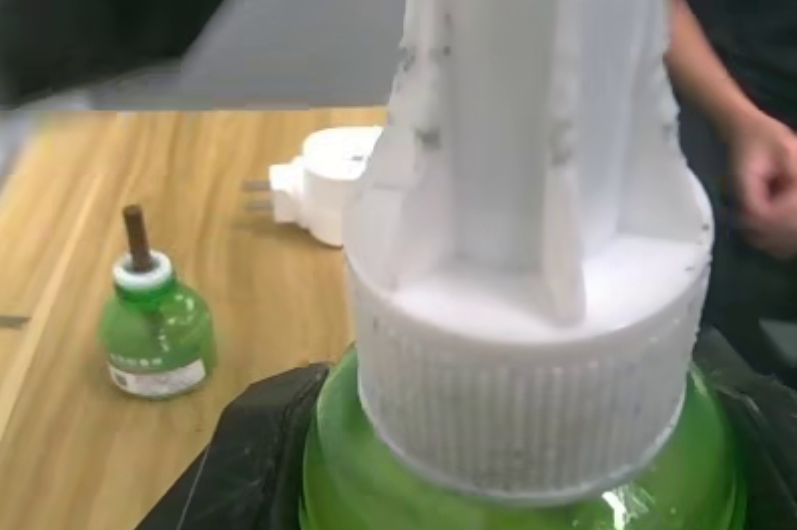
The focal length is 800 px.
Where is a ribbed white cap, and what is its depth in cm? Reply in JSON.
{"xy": [528, 229], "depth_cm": 5.4}
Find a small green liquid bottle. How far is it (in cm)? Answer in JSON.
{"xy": [153, 330], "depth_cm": 30.4}
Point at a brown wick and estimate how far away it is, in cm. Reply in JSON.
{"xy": [141, 255], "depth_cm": 29.9}
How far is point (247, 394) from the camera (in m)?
0.080
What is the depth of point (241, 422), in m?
0.074
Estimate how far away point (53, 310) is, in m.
0.361
